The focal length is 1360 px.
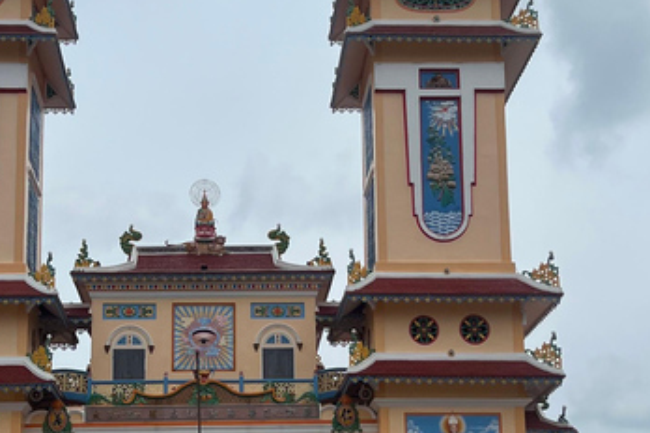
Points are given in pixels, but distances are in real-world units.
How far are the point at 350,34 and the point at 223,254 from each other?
6.20 m

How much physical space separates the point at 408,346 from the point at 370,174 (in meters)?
5.10

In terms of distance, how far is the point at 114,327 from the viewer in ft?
107

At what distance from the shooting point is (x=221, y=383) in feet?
103

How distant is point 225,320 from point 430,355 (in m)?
5.40

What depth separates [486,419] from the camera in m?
30.5

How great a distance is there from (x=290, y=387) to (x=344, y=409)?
5.09 feet

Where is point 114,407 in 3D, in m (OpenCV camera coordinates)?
(-4.84, 4.41, 30.91)

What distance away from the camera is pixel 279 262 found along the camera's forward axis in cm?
3344

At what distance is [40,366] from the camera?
30186mm

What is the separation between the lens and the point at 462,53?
3322cm

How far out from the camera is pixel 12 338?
30.4 metres

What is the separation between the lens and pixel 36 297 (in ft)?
99.1

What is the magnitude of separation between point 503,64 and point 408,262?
5611 millimetres

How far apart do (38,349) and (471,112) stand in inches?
460

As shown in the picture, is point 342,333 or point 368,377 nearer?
point 368,377

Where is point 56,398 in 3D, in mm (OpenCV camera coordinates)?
(-6093, 4137, 30472)

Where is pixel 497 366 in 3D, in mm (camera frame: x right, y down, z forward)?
(3853, 3360, 30302)

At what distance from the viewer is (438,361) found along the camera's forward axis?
30242mm
